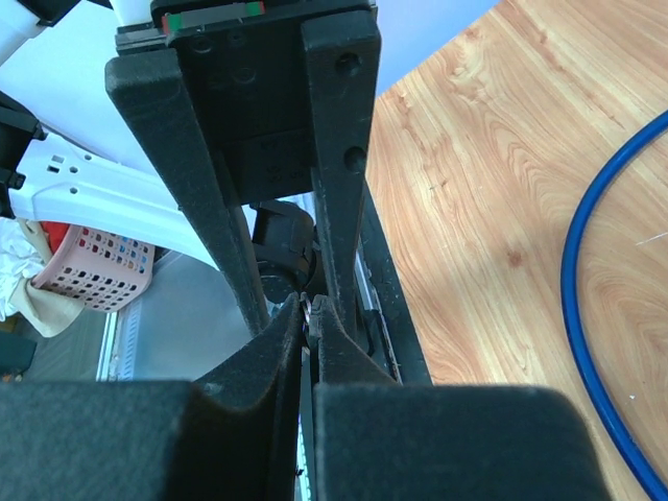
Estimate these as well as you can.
Which of the spot at pixel column 646, row 33 and the spot at pixel column 264, row 349 is at the front, depth-wise?
=> The spot at pixel column 264, row 349.
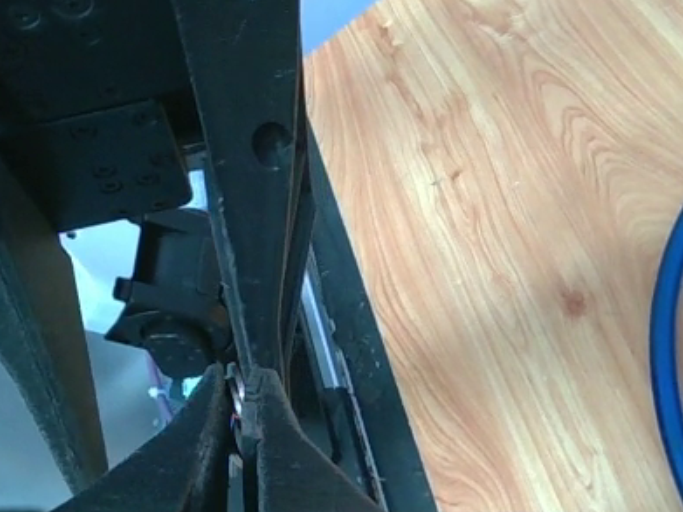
Which of the spot at pixel column 7, row 299 and the spot at pixel column 612, row 456 is at the front, depth-wise?
=> The spot at pixel column 7, row 299.
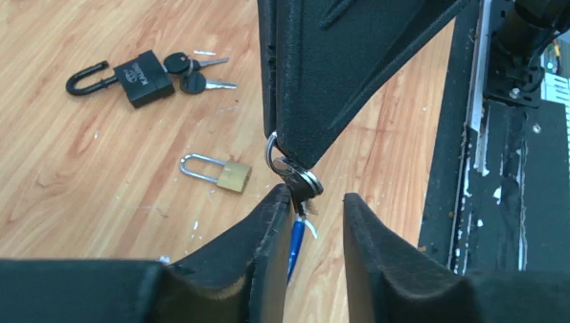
Which of the spot at pixel column 29, row 320 and the spot at pixel column 421, row 210 is at the front, depth-wise?
=> The spot at pixel column 29, row 320.
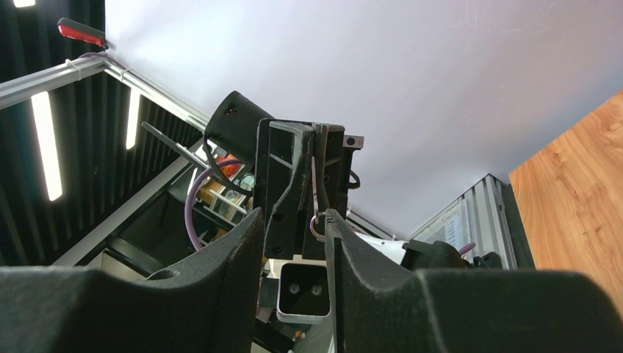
Which of the spot at pixel column 527, row 39 and the spot at pixel column 84, row 201 is at the front, depth-wise?
=> The spot at pixel column 527, row 39.
